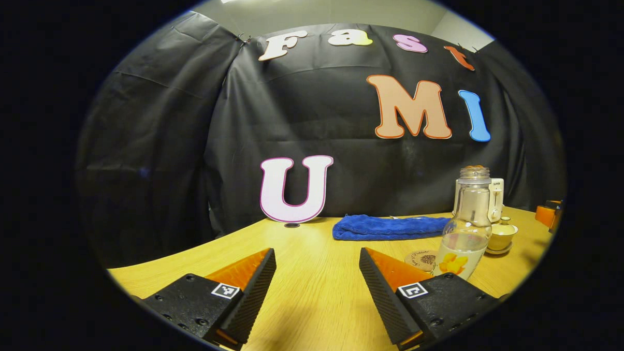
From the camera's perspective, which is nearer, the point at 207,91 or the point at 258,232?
the point at 258,232

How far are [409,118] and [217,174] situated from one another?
0.902 meters

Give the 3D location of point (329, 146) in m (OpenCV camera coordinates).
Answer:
(0.069, -0.134, 0.666)

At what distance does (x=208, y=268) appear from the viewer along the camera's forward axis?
0.224 metres

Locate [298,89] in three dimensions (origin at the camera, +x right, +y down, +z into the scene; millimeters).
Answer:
(-70, -459, 682)

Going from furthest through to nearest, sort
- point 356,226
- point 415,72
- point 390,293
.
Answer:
point 415,72 > point 356,226 > point 390,293

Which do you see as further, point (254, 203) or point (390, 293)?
point (254, 203)

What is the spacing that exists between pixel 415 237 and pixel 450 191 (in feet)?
1.362

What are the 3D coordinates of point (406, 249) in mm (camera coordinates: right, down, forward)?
(212, 192, 298)

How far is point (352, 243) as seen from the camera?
14.76 inches

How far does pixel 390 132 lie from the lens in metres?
0.577

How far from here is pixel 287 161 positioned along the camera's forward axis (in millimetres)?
698

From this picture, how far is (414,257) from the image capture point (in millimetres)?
251

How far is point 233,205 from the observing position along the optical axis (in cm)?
70.8

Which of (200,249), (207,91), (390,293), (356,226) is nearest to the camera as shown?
(390,293)

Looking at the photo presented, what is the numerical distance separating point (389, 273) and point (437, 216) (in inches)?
26.15

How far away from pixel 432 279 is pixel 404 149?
24.80 inches

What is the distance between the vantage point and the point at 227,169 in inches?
28.22

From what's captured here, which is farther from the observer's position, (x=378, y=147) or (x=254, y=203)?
(x=254, y=203)

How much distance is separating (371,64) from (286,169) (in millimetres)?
692

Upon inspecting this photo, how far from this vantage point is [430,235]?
12.94 inches

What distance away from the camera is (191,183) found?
2.076 ft

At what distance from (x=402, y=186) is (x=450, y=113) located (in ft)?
1.568
